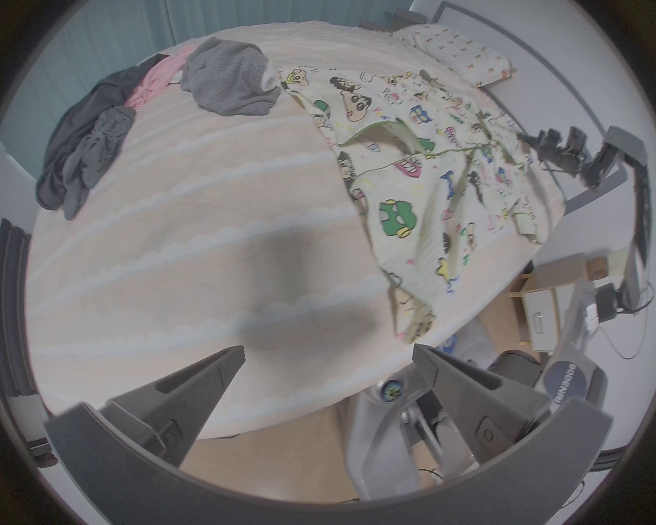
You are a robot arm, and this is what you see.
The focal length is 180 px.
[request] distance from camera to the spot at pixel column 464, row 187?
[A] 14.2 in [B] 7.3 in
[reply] [B]
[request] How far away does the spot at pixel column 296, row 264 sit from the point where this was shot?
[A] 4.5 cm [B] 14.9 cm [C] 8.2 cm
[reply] [B]
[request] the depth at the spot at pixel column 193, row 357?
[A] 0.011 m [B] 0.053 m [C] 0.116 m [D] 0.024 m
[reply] [C]
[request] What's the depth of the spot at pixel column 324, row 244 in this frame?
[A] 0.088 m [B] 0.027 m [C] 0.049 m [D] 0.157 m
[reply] [D]
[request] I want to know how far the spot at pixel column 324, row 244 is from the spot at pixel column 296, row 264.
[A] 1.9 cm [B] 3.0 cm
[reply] [B]
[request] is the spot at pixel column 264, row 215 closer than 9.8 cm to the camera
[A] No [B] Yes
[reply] [A]
